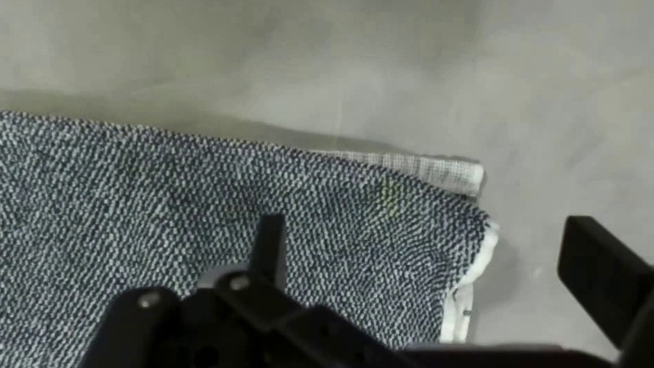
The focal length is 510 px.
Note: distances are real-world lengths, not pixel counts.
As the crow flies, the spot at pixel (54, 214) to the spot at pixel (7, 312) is 2 inches.
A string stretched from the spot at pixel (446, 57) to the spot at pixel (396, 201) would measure 3 inches.
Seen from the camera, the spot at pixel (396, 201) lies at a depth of 10 inches.
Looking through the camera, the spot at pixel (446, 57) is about 11 inches away.
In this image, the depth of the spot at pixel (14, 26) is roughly 9 inches.
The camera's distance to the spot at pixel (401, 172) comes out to 11 inches.
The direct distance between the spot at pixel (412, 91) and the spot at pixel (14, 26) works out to 8 inches.
